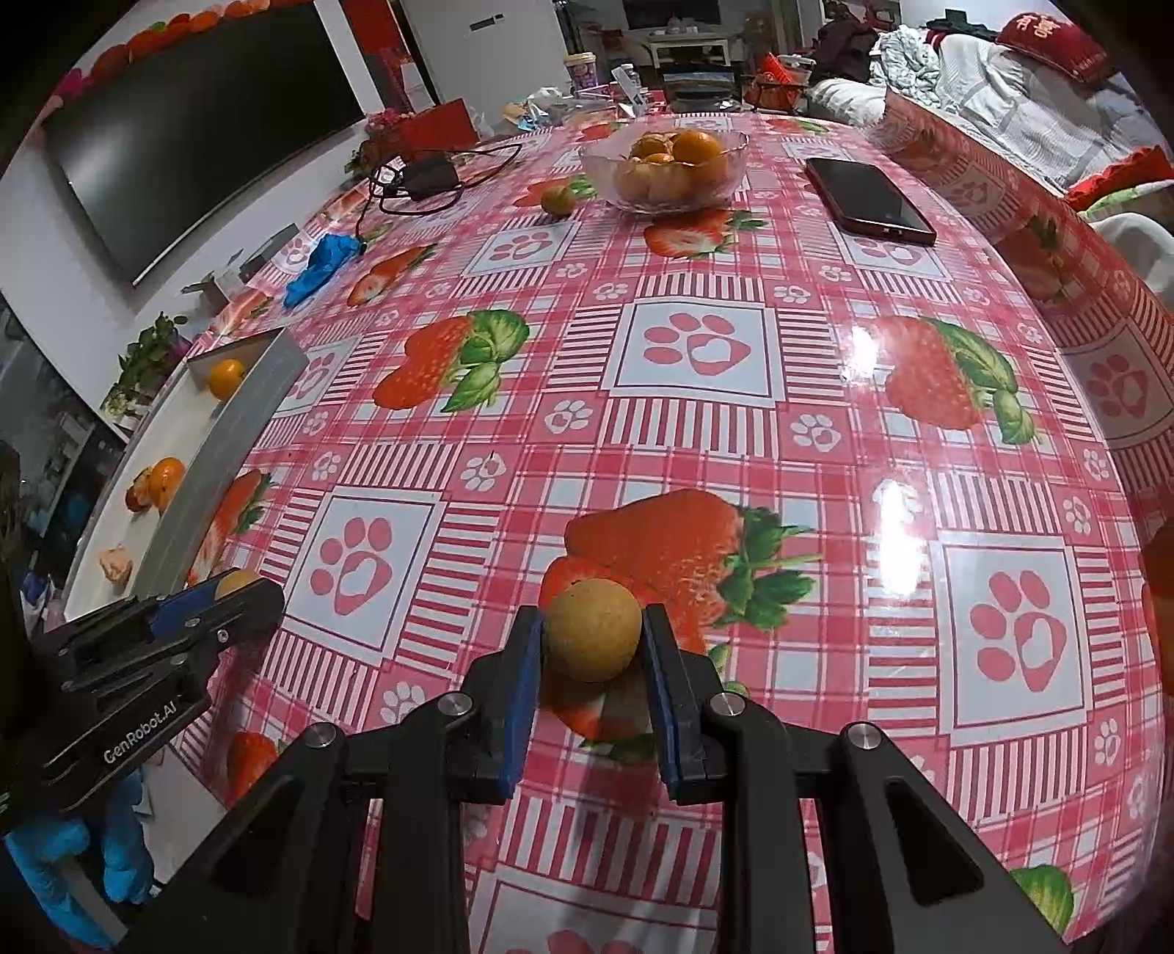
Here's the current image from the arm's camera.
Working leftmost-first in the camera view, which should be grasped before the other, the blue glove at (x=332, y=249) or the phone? the blue glove
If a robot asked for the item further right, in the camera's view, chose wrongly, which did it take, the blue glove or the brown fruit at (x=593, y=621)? the blue glove
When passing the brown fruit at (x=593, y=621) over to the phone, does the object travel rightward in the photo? yes
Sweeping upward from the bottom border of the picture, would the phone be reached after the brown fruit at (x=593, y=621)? yes
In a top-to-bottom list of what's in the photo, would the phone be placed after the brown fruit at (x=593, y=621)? no
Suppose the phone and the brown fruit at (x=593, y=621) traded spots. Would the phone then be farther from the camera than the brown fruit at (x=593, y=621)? no
